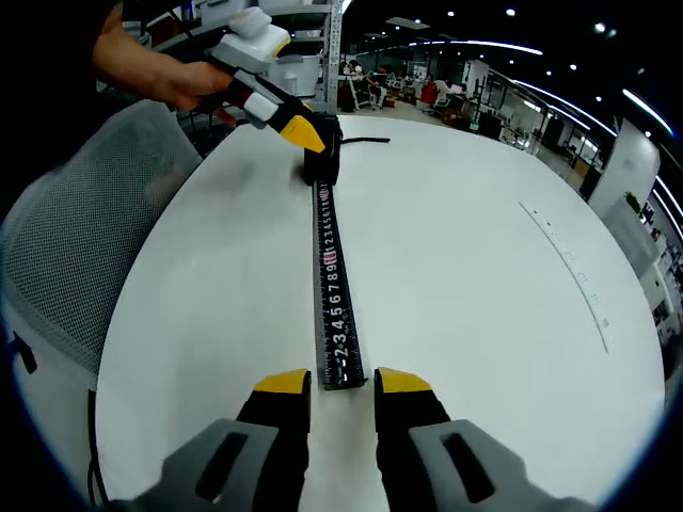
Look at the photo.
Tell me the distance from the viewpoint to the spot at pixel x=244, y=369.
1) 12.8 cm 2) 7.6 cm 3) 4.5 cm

1

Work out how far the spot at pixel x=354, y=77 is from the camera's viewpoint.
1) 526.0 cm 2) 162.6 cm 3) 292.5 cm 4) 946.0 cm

3

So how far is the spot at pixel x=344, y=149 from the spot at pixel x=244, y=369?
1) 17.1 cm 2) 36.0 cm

2

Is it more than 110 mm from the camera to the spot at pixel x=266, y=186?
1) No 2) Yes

2

